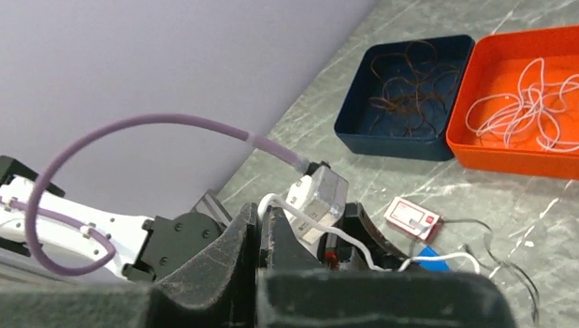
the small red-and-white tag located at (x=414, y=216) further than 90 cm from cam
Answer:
no
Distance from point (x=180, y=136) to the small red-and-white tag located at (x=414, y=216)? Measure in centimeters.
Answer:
approx. 45.1 cm
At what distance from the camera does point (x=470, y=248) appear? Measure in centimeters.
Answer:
approx. 50.1 cm
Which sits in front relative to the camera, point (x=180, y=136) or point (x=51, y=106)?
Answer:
point (x=51, y=106)
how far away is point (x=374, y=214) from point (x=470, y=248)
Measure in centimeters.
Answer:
approx. 14.3 cm
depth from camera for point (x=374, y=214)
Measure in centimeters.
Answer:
approx. 60.3 cm
